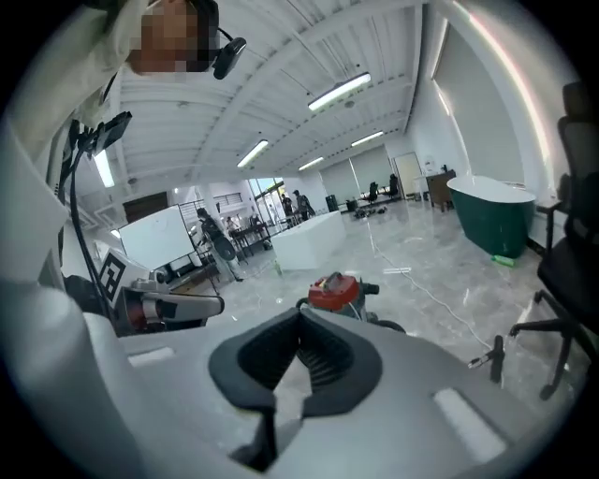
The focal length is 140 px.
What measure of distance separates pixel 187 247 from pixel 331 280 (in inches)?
99.88

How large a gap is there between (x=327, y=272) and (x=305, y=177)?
5.312 metres

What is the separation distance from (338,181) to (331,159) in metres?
0.981

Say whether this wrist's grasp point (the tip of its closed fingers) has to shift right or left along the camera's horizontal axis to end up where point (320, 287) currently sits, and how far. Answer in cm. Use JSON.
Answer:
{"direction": "right", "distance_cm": 10.3}

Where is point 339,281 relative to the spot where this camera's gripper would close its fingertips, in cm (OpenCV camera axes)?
(19.8, 16.9, 59.2)

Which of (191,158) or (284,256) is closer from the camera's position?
(284,256)

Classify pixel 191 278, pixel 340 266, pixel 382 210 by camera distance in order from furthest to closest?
pixel 382 210 > pixel 191 278 > pixel 340 266

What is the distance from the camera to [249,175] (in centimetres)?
457.1

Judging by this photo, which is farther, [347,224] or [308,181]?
[308,181]

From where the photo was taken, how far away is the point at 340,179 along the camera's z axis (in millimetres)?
5729

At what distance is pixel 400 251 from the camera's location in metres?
1.542

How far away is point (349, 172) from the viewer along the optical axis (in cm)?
551.1

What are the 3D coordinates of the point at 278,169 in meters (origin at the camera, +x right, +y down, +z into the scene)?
(-0.964, -2.761, 5.302)

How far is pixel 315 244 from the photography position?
195.9cm

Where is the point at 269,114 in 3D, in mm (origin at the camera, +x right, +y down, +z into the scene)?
(-680, -2528, 2290)

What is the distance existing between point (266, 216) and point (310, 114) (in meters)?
3.670

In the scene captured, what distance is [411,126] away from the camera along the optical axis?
3.299m

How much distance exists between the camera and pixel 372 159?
16.597 ft

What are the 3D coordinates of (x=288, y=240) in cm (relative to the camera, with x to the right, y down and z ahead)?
(-19.8, 3.9, 203.3)

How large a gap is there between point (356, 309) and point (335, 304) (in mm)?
102

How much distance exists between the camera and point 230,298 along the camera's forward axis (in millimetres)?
1833

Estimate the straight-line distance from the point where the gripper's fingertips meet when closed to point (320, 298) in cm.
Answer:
61.4

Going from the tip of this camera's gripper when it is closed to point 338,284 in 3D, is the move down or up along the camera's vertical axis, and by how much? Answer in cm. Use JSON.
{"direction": "down", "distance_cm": 17.9}

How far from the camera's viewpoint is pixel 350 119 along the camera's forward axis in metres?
3.273

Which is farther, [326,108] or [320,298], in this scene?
[326,108]

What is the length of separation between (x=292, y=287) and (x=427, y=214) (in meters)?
3.059

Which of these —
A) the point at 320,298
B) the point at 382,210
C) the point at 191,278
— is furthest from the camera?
the point at 382,210
